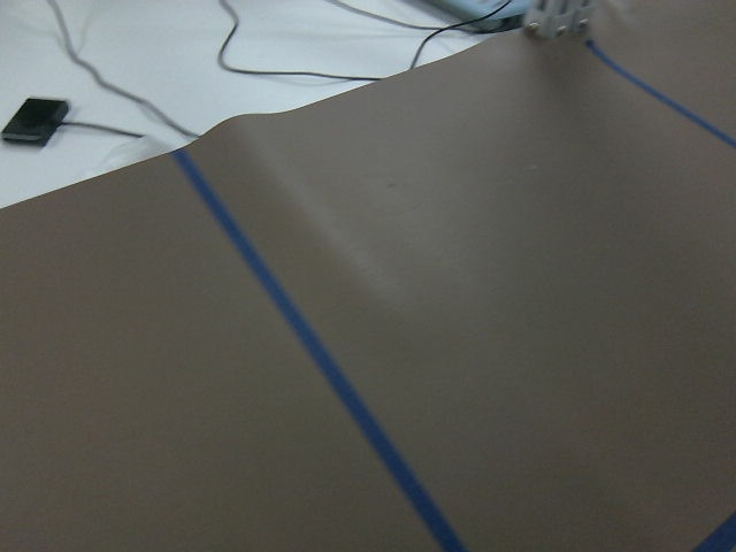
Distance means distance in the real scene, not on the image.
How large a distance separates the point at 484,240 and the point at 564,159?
0.109 metres

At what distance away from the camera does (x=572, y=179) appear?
0.397 m

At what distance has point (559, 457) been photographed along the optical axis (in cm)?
27.2

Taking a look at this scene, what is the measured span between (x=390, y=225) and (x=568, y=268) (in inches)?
4.73

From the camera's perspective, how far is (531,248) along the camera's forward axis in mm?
357

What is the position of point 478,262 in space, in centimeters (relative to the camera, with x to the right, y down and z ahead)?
(7.3, -1.0, 34.9)

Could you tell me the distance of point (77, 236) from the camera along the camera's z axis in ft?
1.151

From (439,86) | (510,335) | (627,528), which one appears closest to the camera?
(627,528)

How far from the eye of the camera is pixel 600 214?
37.6 cm

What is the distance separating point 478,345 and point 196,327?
6.55 inches

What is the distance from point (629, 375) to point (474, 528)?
0.416 feet

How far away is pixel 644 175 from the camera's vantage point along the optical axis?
0.401m

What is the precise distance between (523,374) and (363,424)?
0.095m

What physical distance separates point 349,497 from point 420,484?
3.6 centimetres

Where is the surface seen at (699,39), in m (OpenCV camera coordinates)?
(0.336, -0.242, 0.537)

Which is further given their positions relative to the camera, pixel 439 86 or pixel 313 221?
pixel 439 86

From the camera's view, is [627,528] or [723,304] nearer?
[627,528]

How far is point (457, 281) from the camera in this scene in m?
0.341

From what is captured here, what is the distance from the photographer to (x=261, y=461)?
0.884 ft

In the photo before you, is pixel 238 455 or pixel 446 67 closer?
pixel 238 455

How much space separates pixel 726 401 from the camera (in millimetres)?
290

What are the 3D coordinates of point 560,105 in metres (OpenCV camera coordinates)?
(0.163, -0.146, 0.452)

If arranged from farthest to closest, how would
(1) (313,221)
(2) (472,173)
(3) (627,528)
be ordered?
(2) (472,173)
(1) (313,221)
(3) (627,528)
